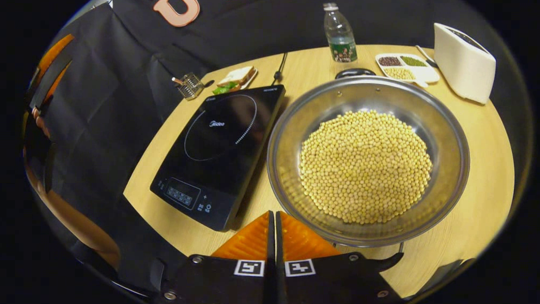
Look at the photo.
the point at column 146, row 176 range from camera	44 cm
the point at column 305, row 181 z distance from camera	24 cm
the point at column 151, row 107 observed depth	83 cm
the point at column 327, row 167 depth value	24 cm
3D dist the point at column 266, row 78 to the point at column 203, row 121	26 cm
